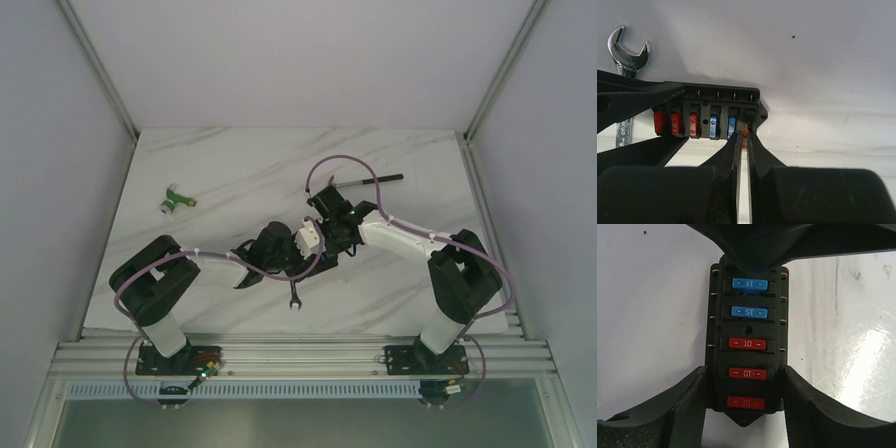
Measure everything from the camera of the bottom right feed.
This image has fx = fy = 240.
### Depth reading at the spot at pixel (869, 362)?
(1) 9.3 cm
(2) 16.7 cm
2

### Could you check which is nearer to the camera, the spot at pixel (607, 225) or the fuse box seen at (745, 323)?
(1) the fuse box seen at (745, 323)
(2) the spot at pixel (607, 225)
1

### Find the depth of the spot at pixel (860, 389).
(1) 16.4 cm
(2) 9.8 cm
1

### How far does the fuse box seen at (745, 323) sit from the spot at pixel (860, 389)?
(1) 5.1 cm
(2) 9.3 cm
2

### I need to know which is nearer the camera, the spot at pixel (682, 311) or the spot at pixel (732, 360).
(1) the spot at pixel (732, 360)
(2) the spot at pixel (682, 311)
1

